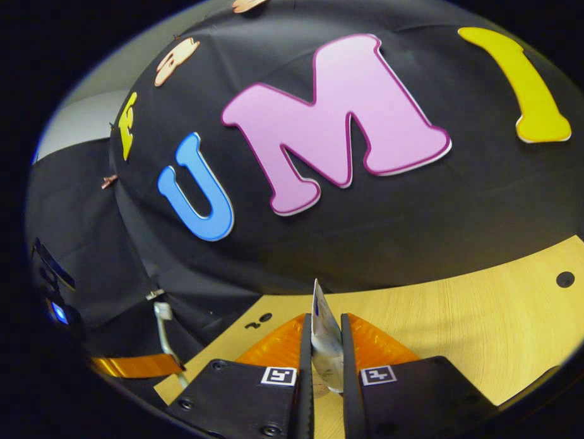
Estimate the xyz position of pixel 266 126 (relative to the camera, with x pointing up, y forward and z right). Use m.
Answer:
(0.197, 0.343, -0.053)

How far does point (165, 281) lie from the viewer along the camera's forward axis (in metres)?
0.85

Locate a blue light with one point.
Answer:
(58, 312)

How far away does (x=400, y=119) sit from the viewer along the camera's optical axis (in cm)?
24.3

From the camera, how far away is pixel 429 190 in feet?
0.91

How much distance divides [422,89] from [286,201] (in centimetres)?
34.4

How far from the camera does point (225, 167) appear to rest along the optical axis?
1.412ft

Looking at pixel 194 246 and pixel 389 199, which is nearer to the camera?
pixel 389 199

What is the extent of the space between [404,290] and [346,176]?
1.175 ft

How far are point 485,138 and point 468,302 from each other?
35.7cm

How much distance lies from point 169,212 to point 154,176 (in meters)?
0.16

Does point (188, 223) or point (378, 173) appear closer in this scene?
point (378, 173)

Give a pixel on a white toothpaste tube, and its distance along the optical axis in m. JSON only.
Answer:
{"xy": [323, 340], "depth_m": 0.100}

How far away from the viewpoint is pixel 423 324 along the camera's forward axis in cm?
29.1

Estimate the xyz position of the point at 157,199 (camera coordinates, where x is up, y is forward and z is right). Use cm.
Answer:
(8.4, 63.7, -51.0)

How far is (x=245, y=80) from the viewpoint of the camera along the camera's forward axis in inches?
12.30

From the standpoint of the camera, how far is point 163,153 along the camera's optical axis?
510 millimetres

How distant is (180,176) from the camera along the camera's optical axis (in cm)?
51.8

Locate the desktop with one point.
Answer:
[564, 279]

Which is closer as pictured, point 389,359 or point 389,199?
point 389,359
